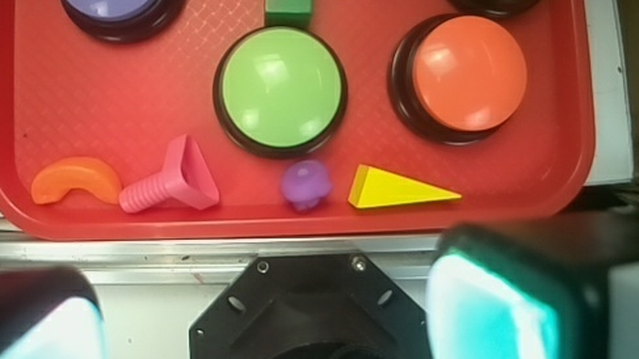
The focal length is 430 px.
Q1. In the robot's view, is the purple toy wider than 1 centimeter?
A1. yes

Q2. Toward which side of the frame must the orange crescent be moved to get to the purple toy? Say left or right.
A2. right

